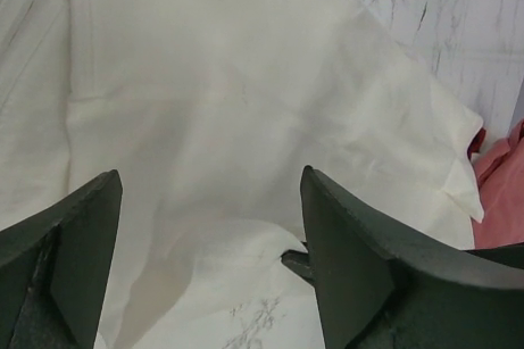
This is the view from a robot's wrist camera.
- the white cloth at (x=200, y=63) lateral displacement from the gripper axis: 0.005 meters to the left.
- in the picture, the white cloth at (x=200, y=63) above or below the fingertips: Above.
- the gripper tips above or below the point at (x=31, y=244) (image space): Above.
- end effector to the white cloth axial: 0.092 meters.
